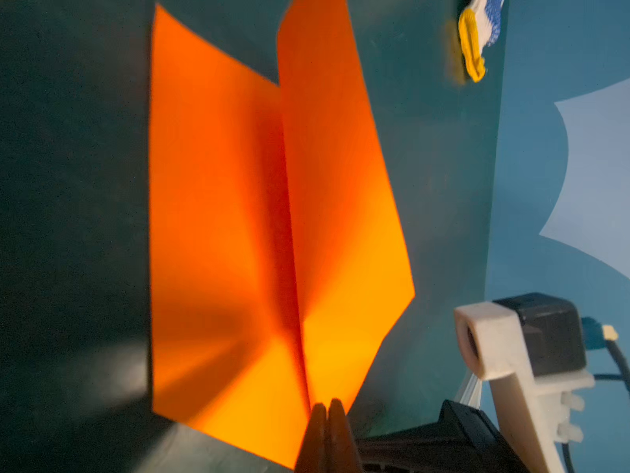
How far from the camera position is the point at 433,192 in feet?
0.802

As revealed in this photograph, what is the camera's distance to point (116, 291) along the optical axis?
7.4 cm

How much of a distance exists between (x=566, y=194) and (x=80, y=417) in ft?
2.060

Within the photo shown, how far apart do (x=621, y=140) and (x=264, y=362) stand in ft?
1.986

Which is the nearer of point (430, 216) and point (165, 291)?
point (165, 291)

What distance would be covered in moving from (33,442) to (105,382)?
0.052ft

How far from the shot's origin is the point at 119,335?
75 mm

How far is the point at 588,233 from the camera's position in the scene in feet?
1.408

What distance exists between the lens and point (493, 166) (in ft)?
1.484

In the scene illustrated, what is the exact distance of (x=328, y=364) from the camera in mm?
121

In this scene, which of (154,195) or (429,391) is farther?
(429,391)

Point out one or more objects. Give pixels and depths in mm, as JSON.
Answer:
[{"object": "orange paper", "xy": [280, 246], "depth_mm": 113}]

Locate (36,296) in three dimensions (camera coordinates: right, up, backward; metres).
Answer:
(-0.064, -0.013, -0.063)

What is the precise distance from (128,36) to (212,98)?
0.023 m

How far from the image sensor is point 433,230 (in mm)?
253

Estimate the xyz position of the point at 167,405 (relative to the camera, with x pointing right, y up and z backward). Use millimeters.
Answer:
(-47, -50, -84)

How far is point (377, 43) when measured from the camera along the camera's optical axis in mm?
155

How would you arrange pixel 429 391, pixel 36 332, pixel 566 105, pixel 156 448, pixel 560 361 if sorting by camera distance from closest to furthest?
pixel 36 332 → pixel 156 448 → pixel 560 361 → pixel 429 391 → pixel 566 105
